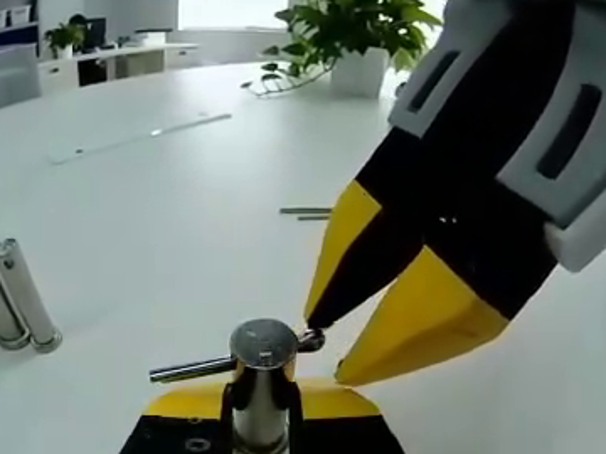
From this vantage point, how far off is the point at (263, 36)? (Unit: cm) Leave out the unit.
294.6

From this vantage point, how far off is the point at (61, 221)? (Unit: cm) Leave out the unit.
24.3

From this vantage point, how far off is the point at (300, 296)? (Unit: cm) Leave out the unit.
20.8

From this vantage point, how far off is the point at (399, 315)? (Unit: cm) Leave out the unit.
8.1

